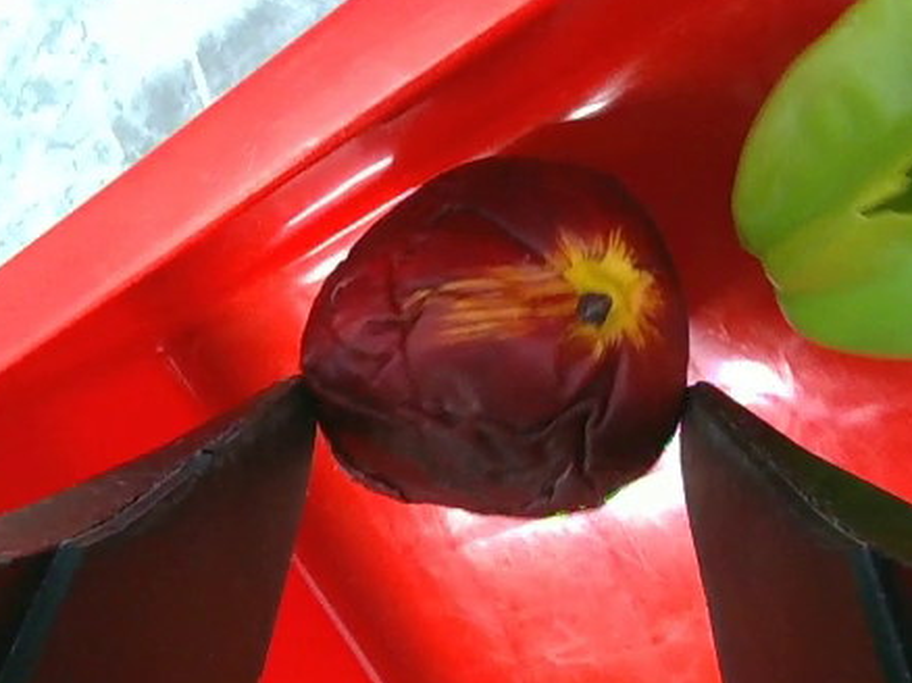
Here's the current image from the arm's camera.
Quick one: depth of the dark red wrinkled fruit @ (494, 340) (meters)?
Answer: 0.12 meters
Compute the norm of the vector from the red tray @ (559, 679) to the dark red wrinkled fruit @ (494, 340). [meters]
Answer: 0.14 meters
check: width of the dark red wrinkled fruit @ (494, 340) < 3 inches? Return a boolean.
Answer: True
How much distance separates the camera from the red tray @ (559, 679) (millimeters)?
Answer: 214 millimeters
